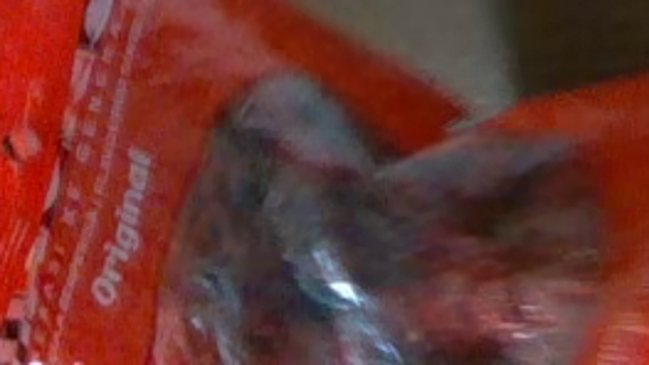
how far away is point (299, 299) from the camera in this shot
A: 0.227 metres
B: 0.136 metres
B: 0.136 metres
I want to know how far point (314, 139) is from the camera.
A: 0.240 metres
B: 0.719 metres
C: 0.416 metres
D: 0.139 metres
D: 0.139 metres
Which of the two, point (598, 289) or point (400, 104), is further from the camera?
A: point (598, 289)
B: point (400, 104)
B: point (400, 104)
